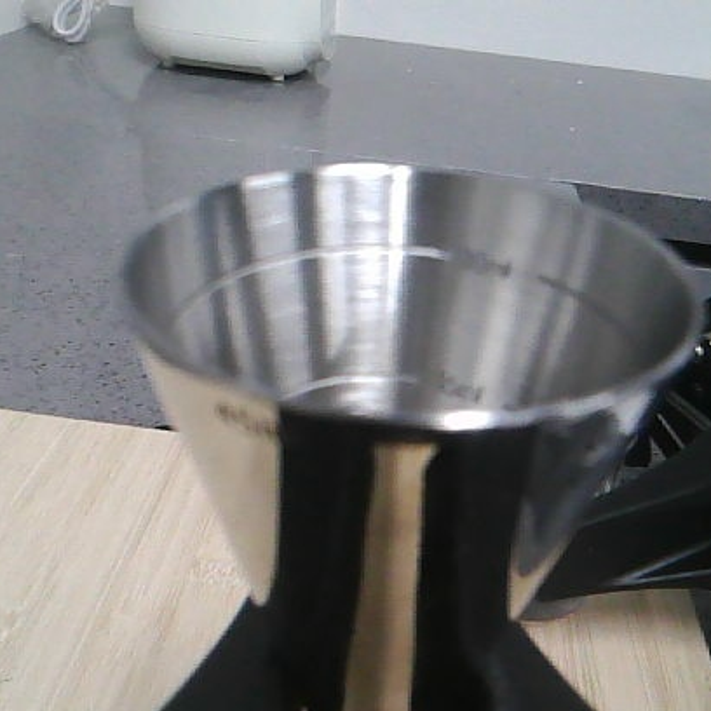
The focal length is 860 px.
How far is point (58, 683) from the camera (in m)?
0.23
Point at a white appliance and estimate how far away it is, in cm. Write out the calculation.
Position in the image: (272, 39)
Edge pixels: (142, 40), (333, 40)
Apparent span = 333 − 142 = 191 px
Real span ≈ 20.8 cm
Distance = focal length × real span / apparent span = 860 × 20.8 / 191 = 93.7 cm
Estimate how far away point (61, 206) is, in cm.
56.6
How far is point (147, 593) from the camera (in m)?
0.26
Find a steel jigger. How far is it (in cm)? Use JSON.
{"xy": [406, 365], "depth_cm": 10.2}
